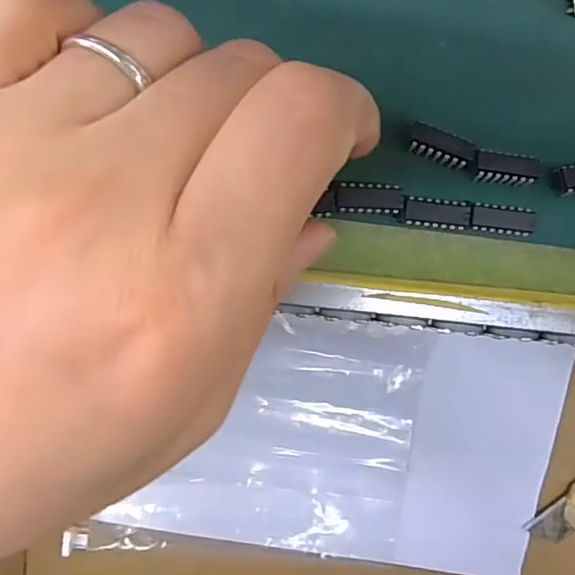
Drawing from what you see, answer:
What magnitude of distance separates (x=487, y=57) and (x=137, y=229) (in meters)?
0.135

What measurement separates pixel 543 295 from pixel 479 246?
2.4 centimetres

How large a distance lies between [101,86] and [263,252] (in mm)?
40

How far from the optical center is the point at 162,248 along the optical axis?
0.271 feet

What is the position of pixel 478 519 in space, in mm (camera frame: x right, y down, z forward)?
(100, 121, 297)

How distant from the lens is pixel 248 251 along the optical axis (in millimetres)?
87

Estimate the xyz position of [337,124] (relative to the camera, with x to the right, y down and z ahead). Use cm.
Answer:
(0.8, -2.7, 9.0)

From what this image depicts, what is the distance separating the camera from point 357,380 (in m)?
0.292

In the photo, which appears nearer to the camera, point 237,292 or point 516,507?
point 237,292

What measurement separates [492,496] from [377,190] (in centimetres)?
21.3

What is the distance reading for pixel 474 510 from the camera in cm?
29.6

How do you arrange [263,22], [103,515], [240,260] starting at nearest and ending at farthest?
[240,260] → [263,22] → [103,515]

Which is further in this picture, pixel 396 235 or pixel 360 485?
pixel 360 485

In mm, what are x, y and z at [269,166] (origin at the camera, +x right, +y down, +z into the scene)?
(-3, -19, 86)

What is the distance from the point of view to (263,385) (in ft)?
0.973

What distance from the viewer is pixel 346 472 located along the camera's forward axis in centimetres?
29.4

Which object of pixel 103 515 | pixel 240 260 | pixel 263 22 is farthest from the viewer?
pixel 103 515

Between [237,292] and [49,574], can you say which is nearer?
[237,292]

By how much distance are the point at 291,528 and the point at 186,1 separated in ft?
0.811

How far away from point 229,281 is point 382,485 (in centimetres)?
23.6

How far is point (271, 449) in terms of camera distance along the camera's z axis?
298 millimetres

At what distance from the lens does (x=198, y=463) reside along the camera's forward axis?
29.1 centimetres

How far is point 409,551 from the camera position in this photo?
289 millimetres
